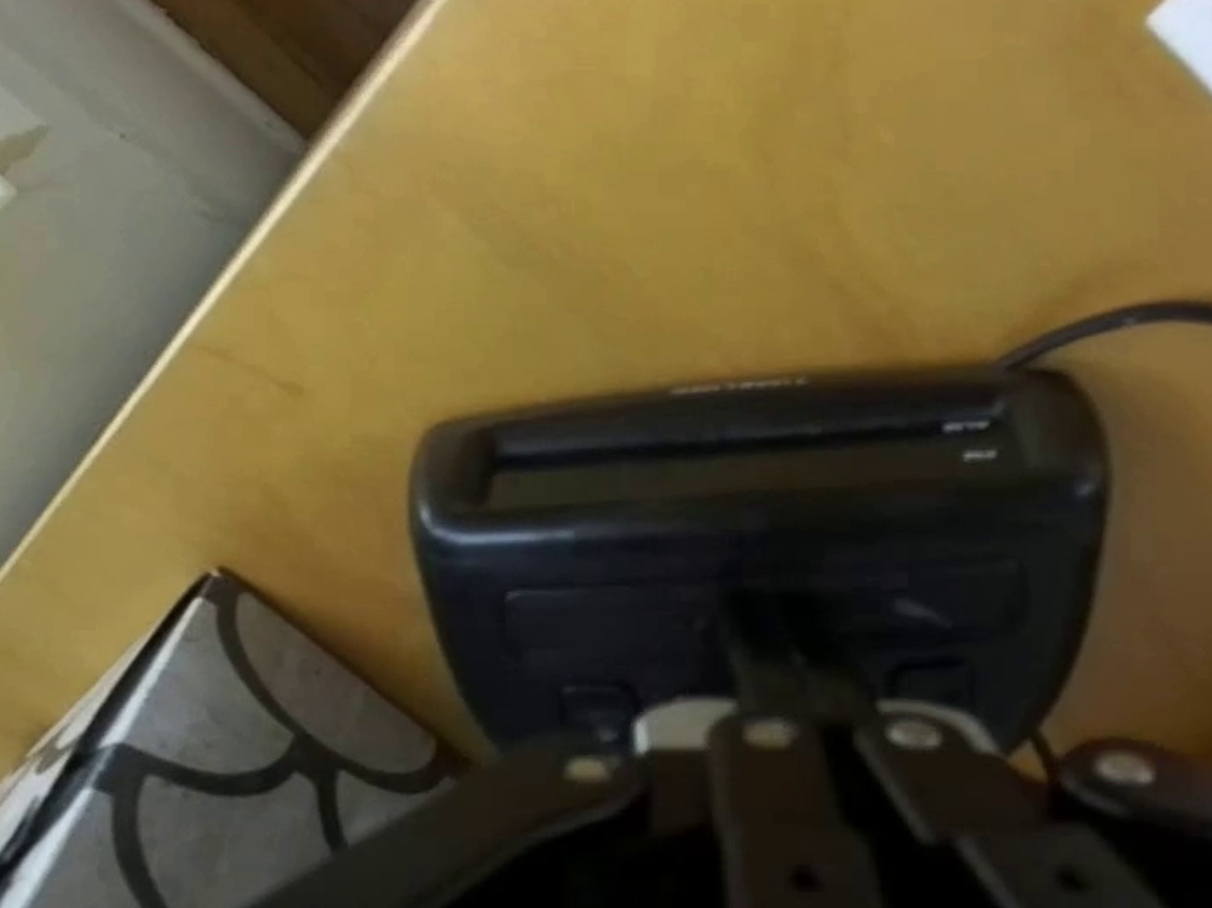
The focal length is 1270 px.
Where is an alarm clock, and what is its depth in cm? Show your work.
Position in the image: (728, 493)
Edges: (417, 558), (1100, 556)
Apparent size = √((1100 − 417)² + (558 − 556)²) = 683 px
Physical size ≈ 9.3 cm
Depth = focal length × physical size ÷ apparent size = 1270 × 9.3 ÷ 683 = 17.3 cm
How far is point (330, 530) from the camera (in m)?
0.215
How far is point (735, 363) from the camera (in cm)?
19.7
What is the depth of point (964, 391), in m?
0.180
